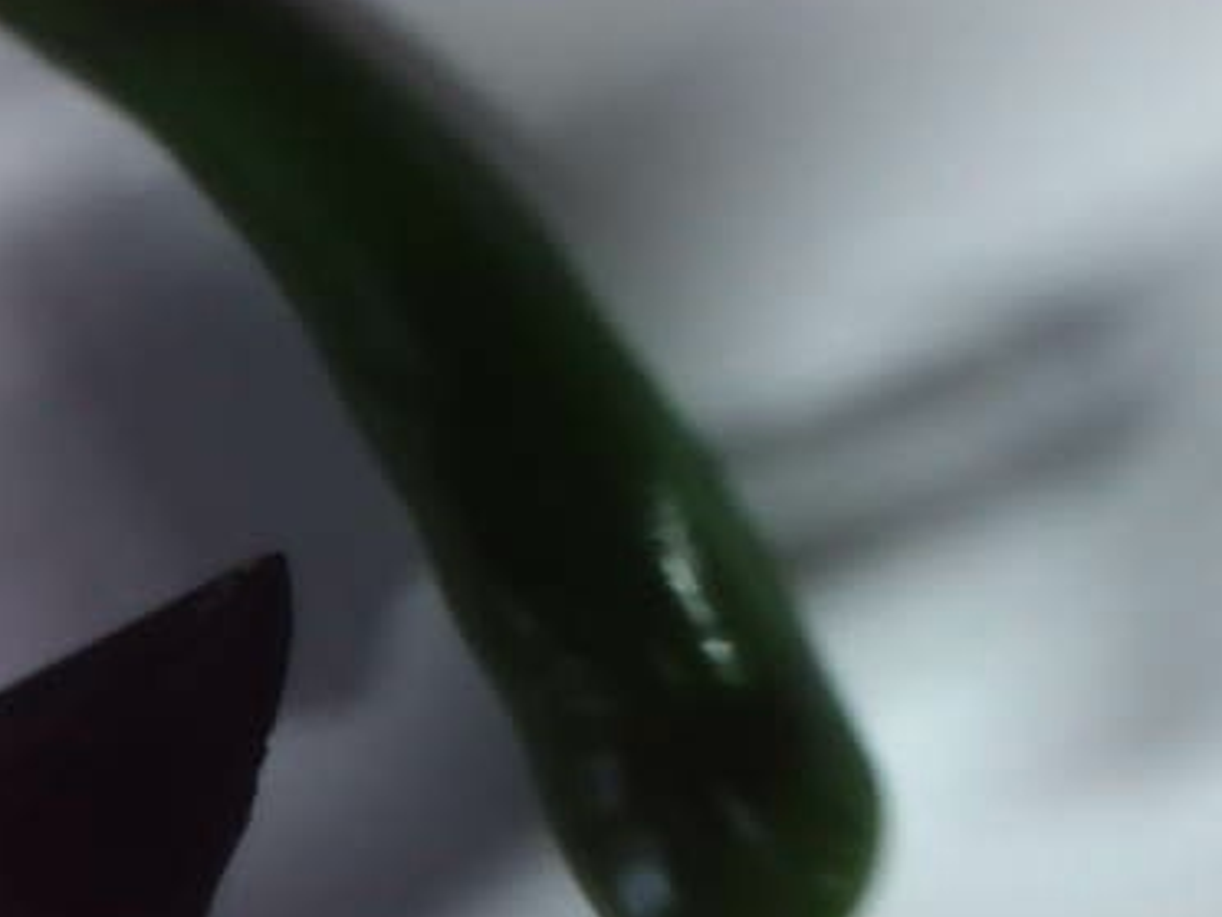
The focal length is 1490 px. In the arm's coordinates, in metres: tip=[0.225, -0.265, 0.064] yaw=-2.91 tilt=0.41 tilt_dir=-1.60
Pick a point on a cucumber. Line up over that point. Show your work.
Cucumber: pixel (550, 530)
Going straight down, the gripper lands at: (770, 556)
Offset right in the image ≈ -0.023 m
Offset up in the image ≈ 0.004 m
Image right, in the arm's axes = (cos(yaw), sin(yaw)) = (cos(-2.91), sin(-2.91)) = (-0.973, -0.230)
Image up, in the arm's axes = (-sin(yaw), cos(yaw)) = (0.230, -0.973)
Move = offset right × image right + offset up × image up = -0.023 × (-0.973, -0.230) + 0.004 × (0.230, -0.973) = (0.023, 0.001) m
New position = tip + move = (0.225, -0.265) + (0.023, 0.001) = (0.248, -0.264) m
Length of the move = √(0.023² + 0.001²) = 0.023 m
Lined up to begin with (within 0.02 m)? 0.023 ≥ 0.02, so no
